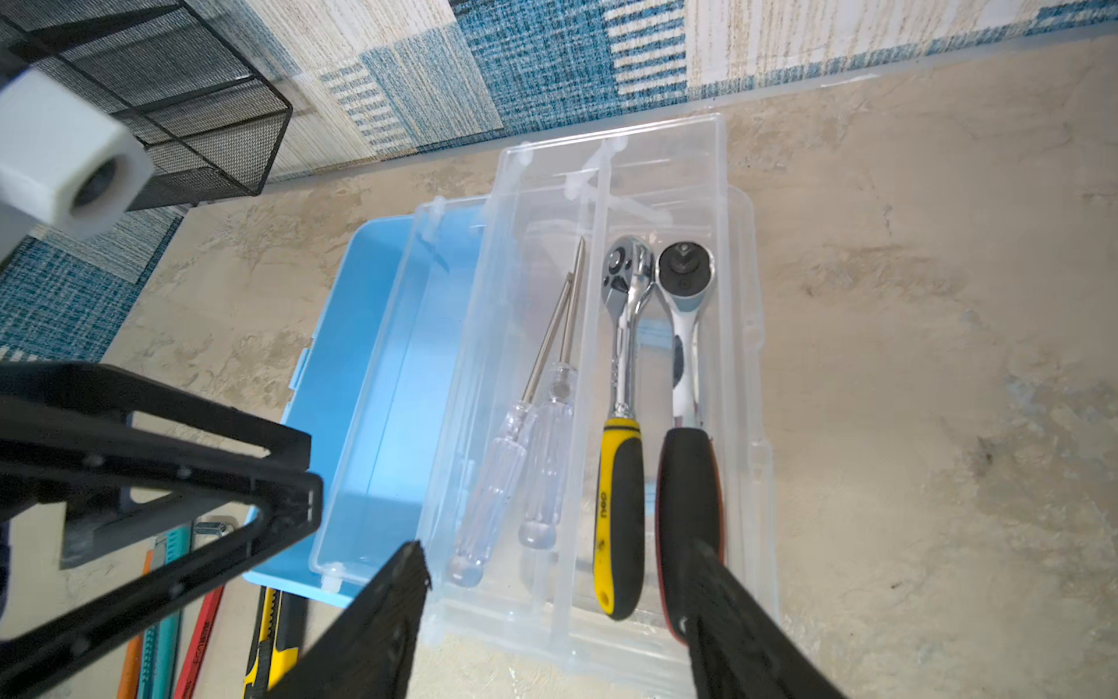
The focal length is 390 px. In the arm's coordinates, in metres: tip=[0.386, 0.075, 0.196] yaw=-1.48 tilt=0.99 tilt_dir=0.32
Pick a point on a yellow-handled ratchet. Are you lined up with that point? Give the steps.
Yellow-handled ratchet: at (620, 483)
Going straight down, the gripper lands at: (601, 568)
Gap right in the image ≈ 0.009 m
Gap up in the image ≈ 0.026 m
Image right, in the arm's axes = (cos(yaw), sin(yaw)) = (cos(-1.48), sin(-1.48)) = (0.091, -0.996)
Image up, in the arm's axes = (-sin(yaw), cos(yaw)) = (0.996, 0.091)
Move = gap right * image right + gap up * image up = 0.009 * (0.091, -0.996) + 0.026 * (0.996, 0.091) = (0.027, -0.007) m
Target = tip + move = (0.386, 0.075) + (0.027, -0.007) = (0.413, 0.068) m
Length of the move = sqrt(0.027^2 + (-0.007)^2) = 0.028 m
Lined up (within 0.02 m)? 0.028 >= 0.02, so no
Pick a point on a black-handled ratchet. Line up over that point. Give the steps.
Black-handled ratchet: at (688, 483)
Going straight down, the gripper lands at: (601, 568)
Gap right in the image ≈ 0.034 m
Gap up in the image ≈ 0.025 m
Image right, in the arm's axes = (cos(yaw), sin(yaw)) = (cos(-1.48), sin(-1.48)) = (0.091, -0.996)
Image up, in the arm's axes = (-sin(yaw), cos(yaw)) = (0.996, 0.091)
Move = gap right * image right + gap up * image up = 0.034 * (0.091, -0.996) + 0.025 * (0.996, 0.091) = (0.028, -0.032) m
Target = tip + move = (0.386, 0.075) + (0.028, -0.032) = (0.414, 0.043) m
Length of the move = sqrt(0.028^2 + (-0.032)^2) = 0.043 m
Lined up already (within 0.02 m)? 0.043 >= 0.02, so no
